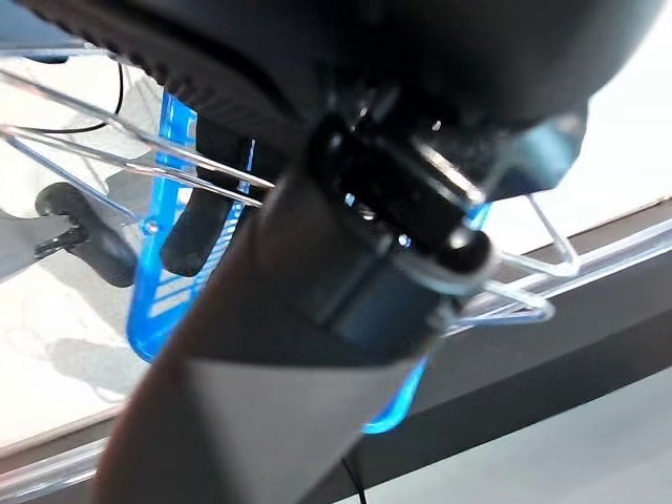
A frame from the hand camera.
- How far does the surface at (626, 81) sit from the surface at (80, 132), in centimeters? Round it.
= 85
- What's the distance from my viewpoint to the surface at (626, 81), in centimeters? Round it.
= 53
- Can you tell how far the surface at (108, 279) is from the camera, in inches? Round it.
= 20
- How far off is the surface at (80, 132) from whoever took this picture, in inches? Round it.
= 17
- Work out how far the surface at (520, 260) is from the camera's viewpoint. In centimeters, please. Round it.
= 59
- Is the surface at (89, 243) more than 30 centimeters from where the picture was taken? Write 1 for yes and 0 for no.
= 1
